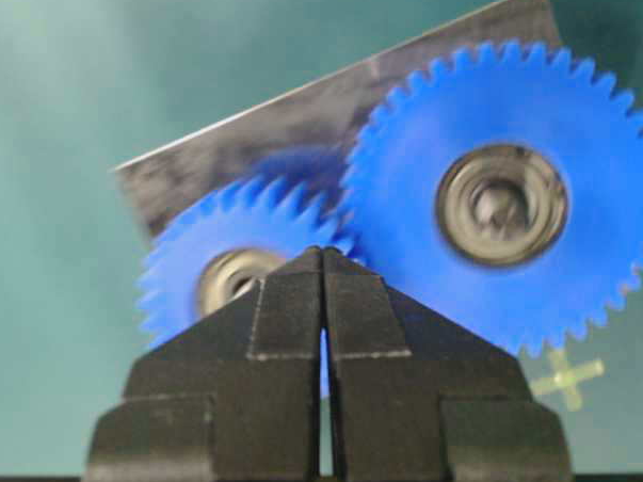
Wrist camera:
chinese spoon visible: no
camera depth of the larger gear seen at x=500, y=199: 17.7cm
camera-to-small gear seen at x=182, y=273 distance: 18.3cm
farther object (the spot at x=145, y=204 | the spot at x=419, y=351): the spot at x=145, y=204
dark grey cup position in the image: not visible
